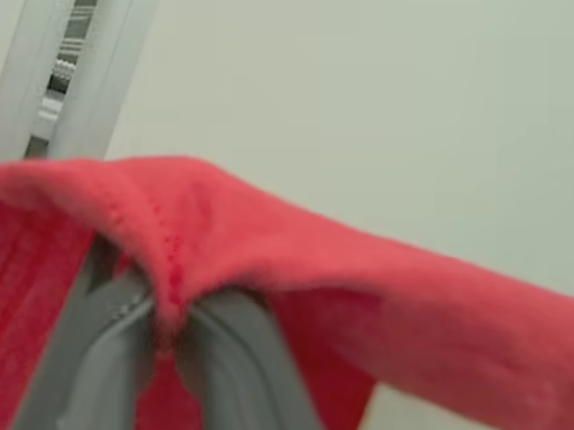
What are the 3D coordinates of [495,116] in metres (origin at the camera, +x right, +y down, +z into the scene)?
(0.187, -0.092, 0.663)

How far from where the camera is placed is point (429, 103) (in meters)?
0.61

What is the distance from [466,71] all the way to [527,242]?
19.8 cm

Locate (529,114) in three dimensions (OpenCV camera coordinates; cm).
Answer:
(22.5, -9.8, 69.2)

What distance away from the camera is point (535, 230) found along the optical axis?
73.3 cm

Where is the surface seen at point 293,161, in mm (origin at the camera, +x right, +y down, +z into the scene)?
(4, -43, 532)

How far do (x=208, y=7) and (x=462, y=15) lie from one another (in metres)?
0.25

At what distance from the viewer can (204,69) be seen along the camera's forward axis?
1.539 feet

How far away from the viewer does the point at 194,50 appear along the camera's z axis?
461 mm

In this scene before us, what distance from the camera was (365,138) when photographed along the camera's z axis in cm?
57.2

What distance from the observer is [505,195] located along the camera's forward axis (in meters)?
0.69

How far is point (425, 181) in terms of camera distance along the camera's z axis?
2.045ft

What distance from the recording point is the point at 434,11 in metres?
0.59

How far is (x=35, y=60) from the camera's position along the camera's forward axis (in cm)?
39.7
